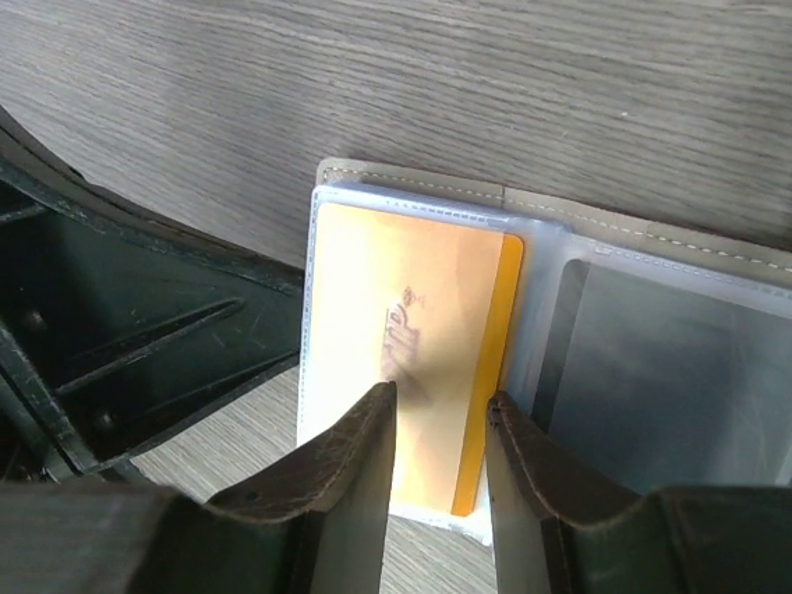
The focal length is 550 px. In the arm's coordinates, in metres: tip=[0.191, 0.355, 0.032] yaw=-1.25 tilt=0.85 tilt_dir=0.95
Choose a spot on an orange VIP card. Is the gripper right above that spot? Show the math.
Orange VIP card: at (410, 296)
Spot straight below the gripper: (438, 399)
Gap right in the image ≈ -0.006 m
Gap up in the image ≈ 0.028 m
Image right, in the arm's axes = (cos(yaw), sin(yaw)) = (cos(-1.25), sin(-1.25)) = (0.315, -0.949)
Image up, in the arm's axes = (-sin(yaw), cos(yaw)) = (0.949, 0.315)
Move = gap right * image right + gap up * image up = -0.006 * (0.315, -0.949) + 0.028 * (0.949, 0.315) = (0.025, 0.015) m
New position = tip + move = (0.191, 0.355) + (0.025, 0.015) = (0.216, 0.370) m
Distance to move = sqrt(0.025^2 + 0.015^2) = 0.029 m
Lined up (within 0.02 m)? 0.029 >= 0.02, so no
